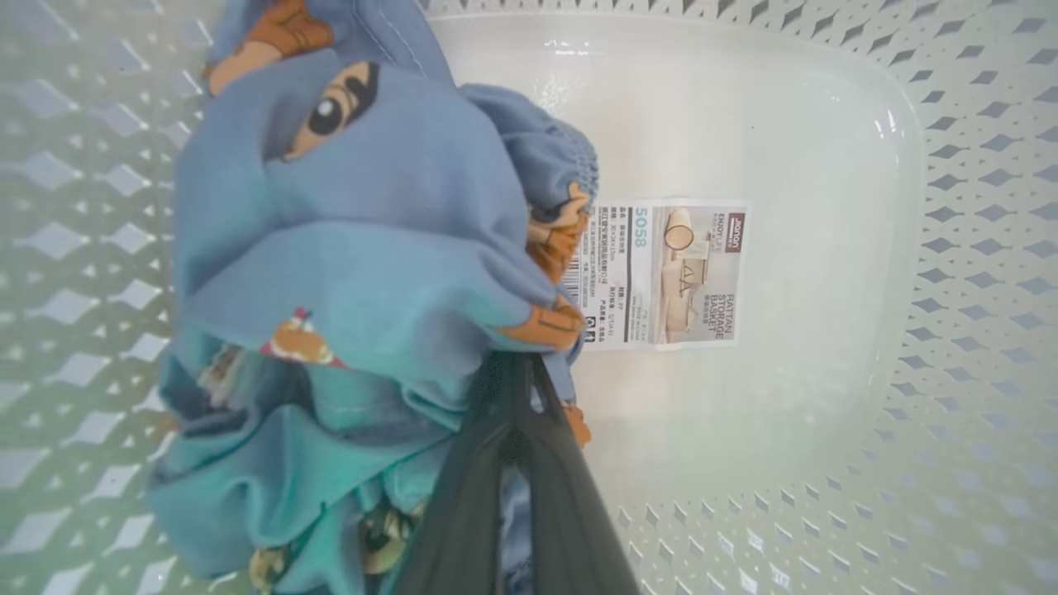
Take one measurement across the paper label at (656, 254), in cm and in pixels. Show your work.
Real size: about 5.7 cm
Opposite edges: (656, 200), (656, 349)
Apparent size = 349 - 200 = 149 px
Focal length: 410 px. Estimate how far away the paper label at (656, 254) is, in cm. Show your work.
Depth = focal length * real size / apparent size = 410 * 5.7 / 149 = 15.7 cm
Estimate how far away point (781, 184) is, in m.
0.150
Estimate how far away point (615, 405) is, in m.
0.161
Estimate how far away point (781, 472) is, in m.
0.163
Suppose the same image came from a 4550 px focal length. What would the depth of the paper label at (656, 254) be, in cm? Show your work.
Depth = focal length * real size / apparent size = 4550 * 5.7 / 149 = 174.1 cm
